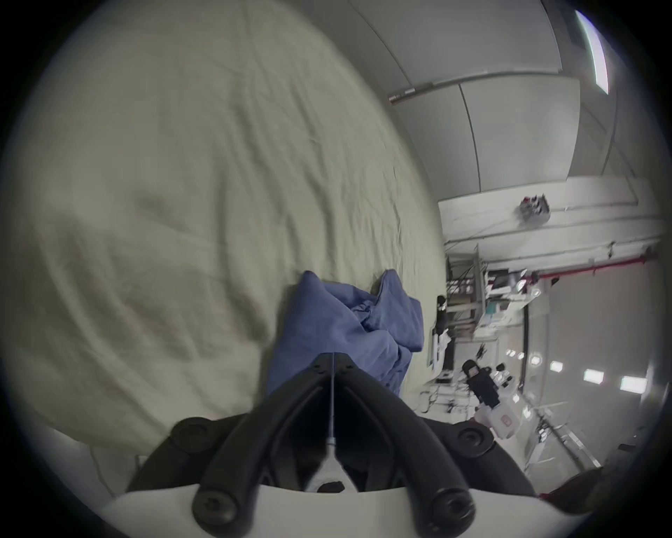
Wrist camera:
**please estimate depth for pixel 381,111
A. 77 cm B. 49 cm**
B. 49 cm

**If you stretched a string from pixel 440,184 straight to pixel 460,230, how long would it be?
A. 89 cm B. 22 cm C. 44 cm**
A. 89 cm

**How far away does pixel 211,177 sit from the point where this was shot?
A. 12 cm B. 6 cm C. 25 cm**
A. 12 cm

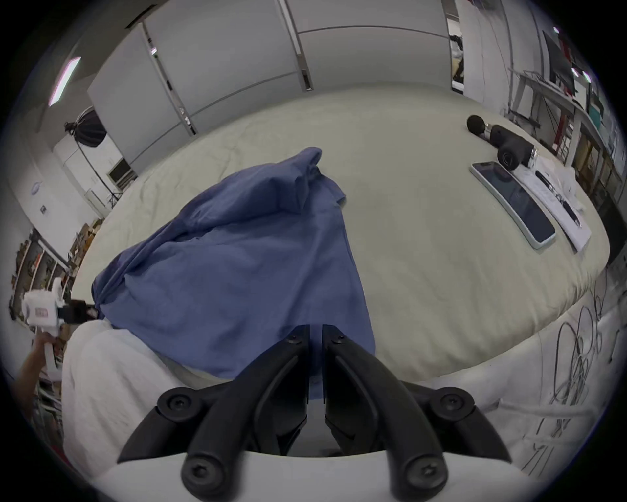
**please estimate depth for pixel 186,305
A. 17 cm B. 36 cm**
A. 17 cm

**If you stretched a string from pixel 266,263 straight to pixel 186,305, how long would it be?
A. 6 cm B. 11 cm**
B. 11 cm

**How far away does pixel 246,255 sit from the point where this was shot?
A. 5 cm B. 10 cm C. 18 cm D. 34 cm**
C. 18 cm

